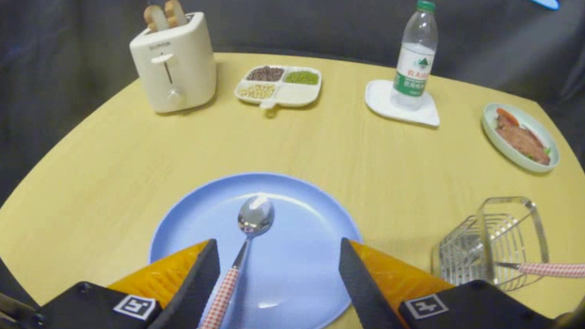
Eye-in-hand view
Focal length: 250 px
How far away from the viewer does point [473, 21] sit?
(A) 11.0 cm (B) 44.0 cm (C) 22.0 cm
B
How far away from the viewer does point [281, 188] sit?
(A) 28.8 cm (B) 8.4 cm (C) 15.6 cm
A
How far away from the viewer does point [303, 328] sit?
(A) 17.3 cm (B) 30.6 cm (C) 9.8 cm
A
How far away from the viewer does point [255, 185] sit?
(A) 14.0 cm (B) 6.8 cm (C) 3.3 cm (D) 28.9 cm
D
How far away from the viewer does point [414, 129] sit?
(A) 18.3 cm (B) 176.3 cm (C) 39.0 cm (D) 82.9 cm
C
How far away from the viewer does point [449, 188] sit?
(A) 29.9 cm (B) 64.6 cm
A
